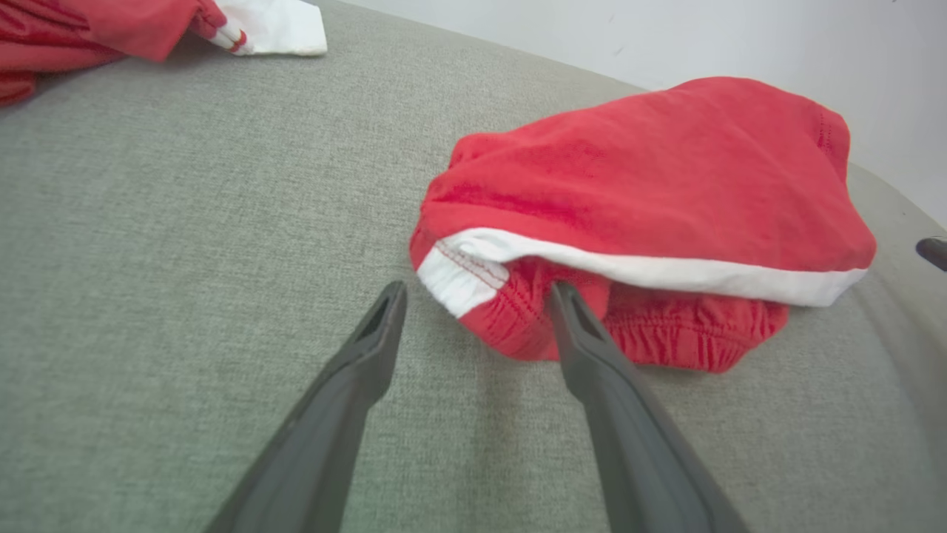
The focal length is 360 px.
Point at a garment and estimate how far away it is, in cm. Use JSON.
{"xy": [662, 197], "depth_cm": 12.3}
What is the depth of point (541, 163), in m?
0.108
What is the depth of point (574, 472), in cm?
10.4
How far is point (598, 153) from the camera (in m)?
0.116
